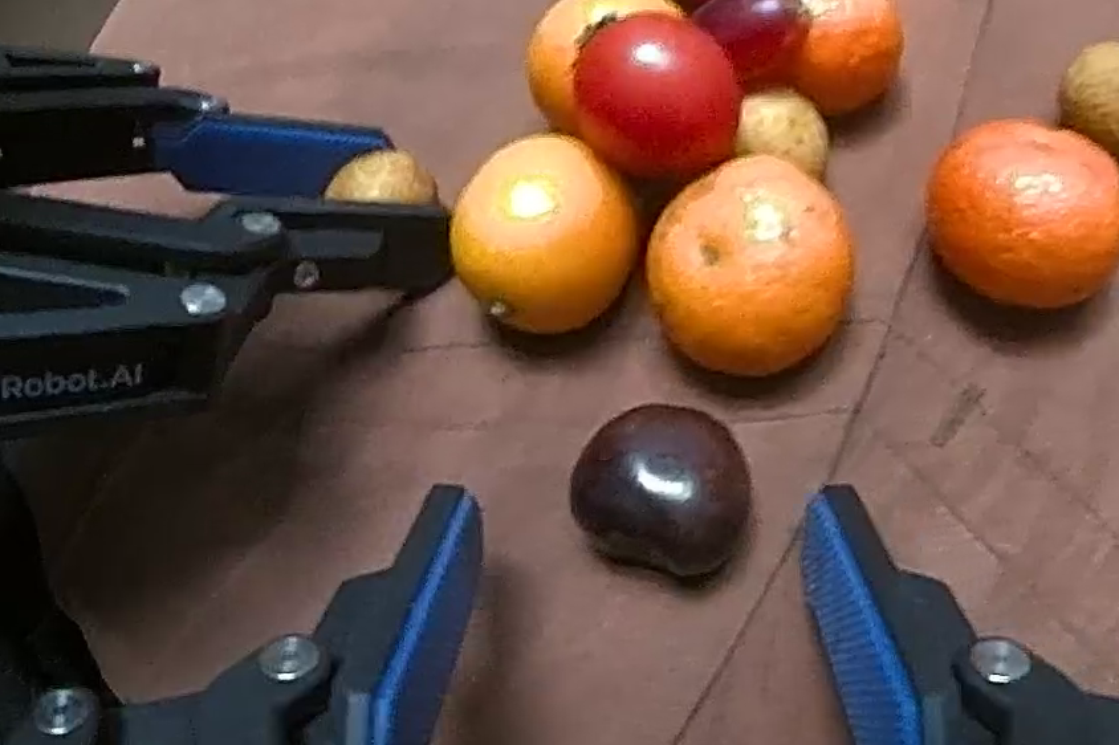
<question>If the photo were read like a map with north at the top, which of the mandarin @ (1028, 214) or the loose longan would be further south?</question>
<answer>the mandarin</answer>
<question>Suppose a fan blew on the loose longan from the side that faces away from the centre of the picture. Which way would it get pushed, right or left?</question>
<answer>left</answer>
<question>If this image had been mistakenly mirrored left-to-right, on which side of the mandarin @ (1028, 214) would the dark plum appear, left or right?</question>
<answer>right</answer>
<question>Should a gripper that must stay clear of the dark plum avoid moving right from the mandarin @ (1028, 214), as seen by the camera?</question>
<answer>no</answer>
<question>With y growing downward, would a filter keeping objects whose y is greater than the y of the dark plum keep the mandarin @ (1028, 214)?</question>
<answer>no</answer>
